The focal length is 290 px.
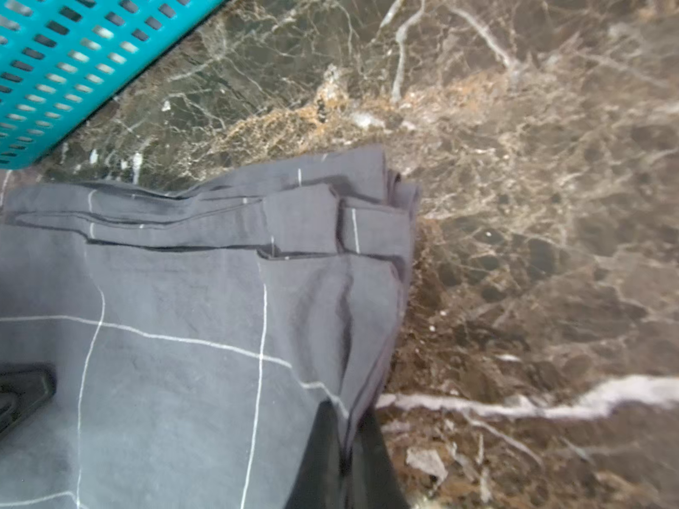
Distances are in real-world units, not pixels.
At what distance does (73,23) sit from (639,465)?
0.930ft

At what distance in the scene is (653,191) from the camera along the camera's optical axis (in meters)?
0.093

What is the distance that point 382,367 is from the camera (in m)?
0.113

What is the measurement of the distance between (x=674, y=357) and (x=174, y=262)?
204 mm

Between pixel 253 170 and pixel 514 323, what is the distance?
0.131 metres

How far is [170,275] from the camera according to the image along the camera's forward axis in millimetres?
152

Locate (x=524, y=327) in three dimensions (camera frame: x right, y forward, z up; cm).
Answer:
(6.6, 10.2, -2.4)

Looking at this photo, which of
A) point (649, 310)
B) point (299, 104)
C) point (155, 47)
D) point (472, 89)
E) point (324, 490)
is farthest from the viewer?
point (155, 47)

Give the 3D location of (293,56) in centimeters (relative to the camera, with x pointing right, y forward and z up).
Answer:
(-2.4, 14.6, 9.4)

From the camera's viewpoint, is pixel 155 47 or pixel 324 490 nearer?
pixel 324 490

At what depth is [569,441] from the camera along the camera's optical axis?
0.095 m

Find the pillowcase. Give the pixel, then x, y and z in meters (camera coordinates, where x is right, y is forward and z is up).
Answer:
[180,308], at (-0.079, 0.142, -0.025)

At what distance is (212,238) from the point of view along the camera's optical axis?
0.152m

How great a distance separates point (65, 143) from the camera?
21.0cm

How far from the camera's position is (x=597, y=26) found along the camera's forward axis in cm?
10.1

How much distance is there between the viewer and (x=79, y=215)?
0.191m

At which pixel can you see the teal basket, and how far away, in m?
[22, 74], 0.152 m

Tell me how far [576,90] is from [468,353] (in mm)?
96

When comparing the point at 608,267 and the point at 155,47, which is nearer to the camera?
the point at 608,267
